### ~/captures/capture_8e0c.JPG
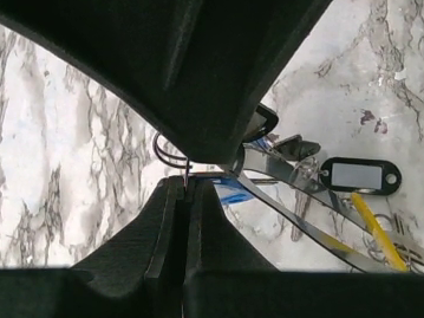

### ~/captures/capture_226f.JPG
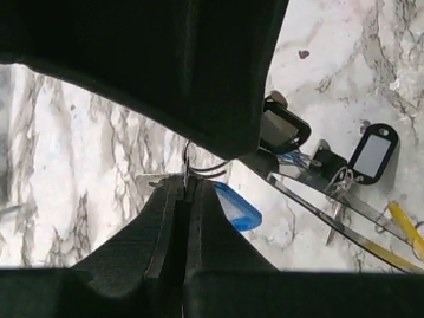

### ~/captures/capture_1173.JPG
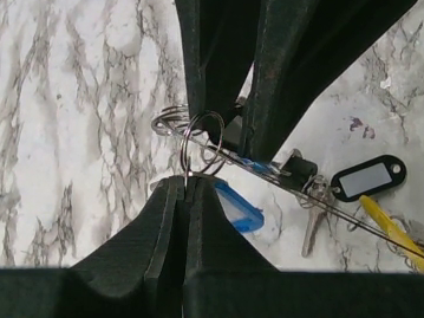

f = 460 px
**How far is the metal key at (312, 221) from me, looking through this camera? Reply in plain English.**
The estimated depth of the metal key at (312, 221) from the camera is 32.4 cm.

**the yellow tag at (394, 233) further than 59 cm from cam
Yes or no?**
No

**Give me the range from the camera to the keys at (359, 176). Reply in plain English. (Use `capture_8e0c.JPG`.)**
In camera coordinates, the keys at (359, 176) have a depth of 28.9 cm.

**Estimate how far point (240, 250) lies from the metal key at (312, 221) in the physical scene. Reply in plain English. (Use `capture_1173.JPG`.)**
The 3D distance between the metal key at (312, 221) and point (240, 250) comes to 24.5 cm.

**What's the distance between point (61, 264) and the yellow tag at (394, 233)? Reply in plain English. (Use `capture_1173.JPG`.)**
Measured point to point, point (61, 264) and the yellow tag at (394, 233) are 31.1 cm apart.

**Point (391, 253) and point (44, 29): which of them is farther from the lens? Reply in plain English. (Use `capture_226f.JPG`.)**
Of point (391, 253) and point (44, 29), the one with the larger depth is point (391, 253).

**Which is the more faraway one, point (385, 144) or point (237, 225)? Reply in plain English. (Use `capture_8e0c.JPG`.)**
Between point (385, 144) and point (237, 225), the one lying at greater depth is point (237, 225).

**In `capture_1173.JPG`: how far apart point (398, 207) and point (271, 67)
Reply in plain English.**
distance from point (398, 207) to point (271, 67) is roughly 20.3 cm

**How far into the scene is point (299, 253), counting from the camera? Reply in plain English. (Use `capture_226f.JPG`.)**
From the look of it, point (299, 253) is 33.1 cm from the camera.

